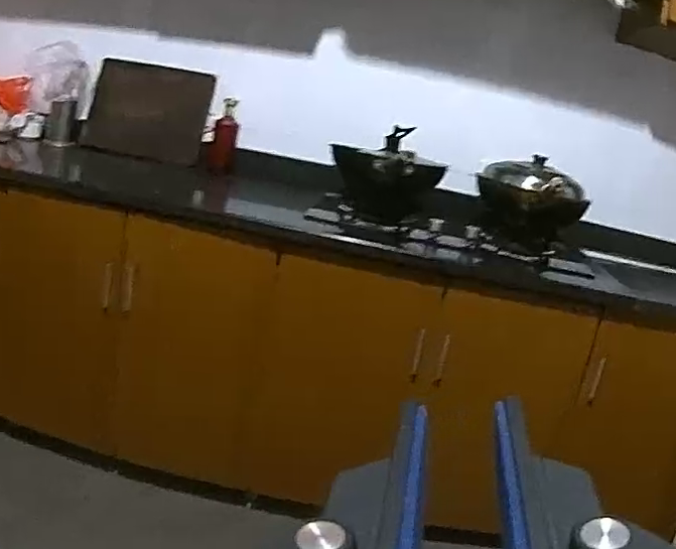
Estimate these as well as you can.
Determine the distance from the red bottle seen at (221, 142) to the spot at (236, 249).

about 2.0 feet

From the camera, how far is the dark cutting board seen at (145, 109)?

about 6.3 feet

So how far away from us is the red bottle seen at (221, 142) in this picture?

about 6.2 feet

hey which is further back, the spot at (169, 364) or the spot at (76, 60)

the spot at (76, 60)

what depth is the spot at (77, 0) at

about 6.3 feet

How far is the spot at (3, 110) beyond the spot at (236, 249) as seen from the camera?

about 1.5 feet

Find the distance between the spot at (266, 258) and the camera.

about 4.7 feet

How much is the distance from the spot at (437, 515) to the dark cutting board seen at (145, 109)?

about 5.0 feet

